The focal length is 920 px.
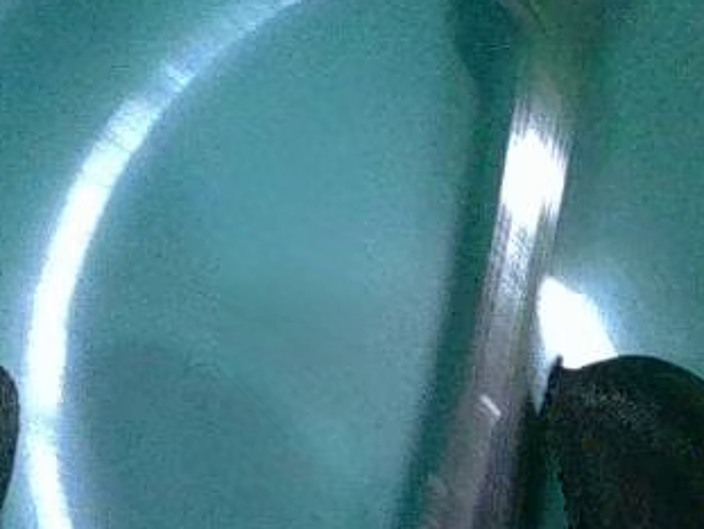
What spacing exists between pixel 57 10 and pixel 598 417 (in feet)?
0.245

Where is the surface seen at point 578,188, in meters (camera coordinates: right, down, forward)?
(0.025, -0.008, 0.109)

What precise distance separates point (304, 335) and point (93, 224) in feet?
0.093

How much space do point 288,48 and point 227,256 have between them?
0.090ft

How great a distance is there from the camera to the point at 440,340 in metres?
0.109

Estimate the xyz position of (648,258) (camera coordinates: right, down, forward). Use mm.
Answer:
(32, 0, 108)

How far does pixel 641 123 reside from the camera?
11.4 centimetres

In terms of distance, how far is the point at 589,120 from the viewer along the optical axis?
0.113 m

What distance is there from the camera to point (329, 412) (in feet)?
0.346

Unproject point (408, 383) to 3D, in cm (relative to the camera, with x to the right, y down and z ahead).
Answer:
(0.6, 1.4, 10.7)

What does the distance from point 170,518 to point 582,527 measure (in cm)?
4.4

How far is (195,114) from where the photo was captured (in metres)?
0.113

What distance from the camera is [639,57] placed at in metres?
0.116

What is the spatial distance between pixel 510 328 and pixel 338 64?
40mm

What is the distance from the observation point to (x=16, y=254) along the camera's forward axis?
104 mm

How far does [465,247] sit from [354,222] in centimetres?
1.3

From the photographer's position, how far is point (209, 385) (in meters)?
0.105

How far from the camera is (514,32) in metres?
0.118
